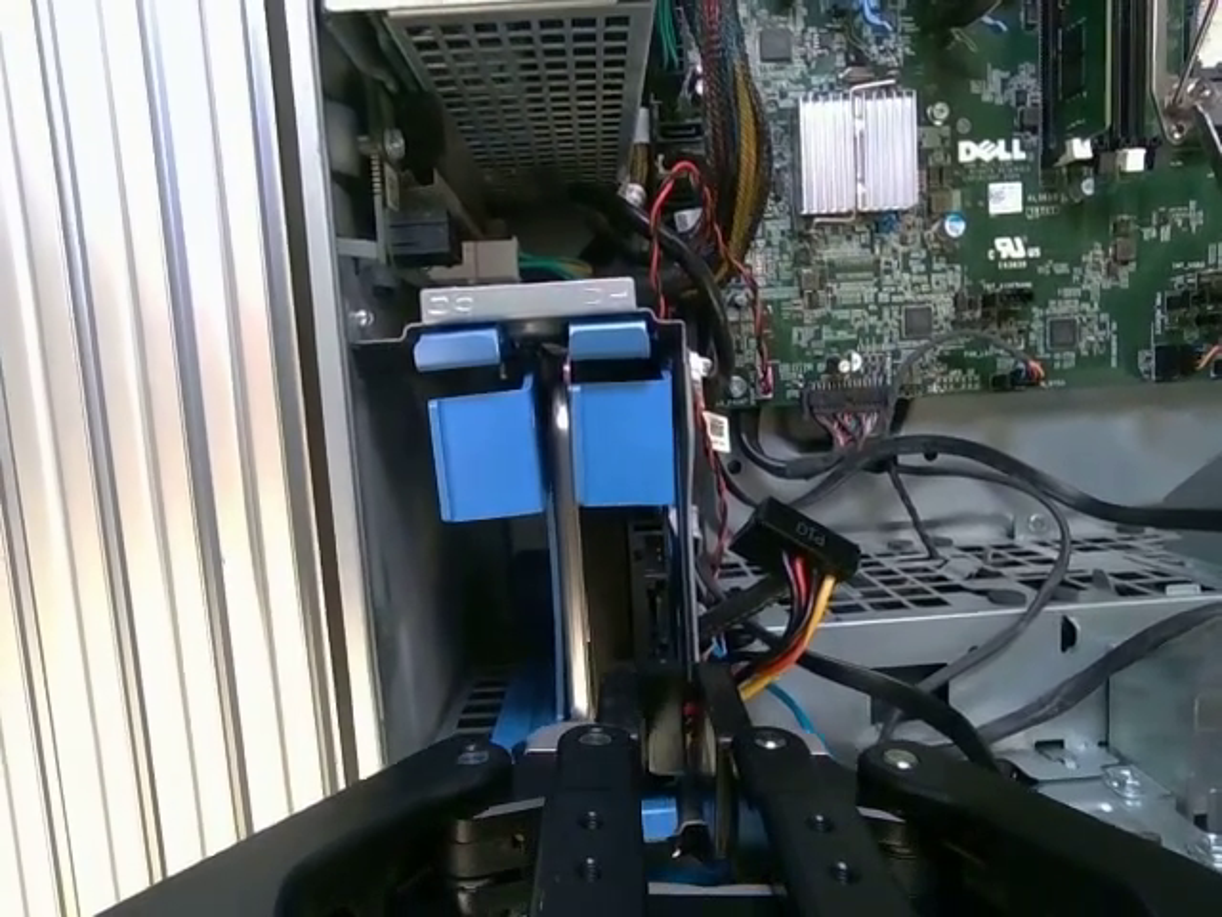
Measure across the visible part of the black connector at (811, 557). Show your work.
Real size ≈ 2.3 cm
Edge pixels: (748, 522), (848, 578)
Apparent size = √((848 − 748)² + (578 − 522)²) = 115 px
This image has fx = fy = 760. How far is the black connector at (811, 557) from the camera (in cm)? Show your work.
Depth = focal length × real size ÷ apparent size = 760 × 2.3 ÷ 115 = 15.2 cm
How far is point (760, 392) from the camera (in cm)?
29.2
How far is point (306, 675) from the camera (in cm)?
32.4
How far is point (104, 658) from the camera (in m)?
0.320
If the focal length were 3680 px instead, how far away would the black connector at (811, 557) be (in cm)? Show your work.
Depth = focal length × real size ÷ apparent size = 3680 × 2.3 ÷ 115 = 73.6 cm
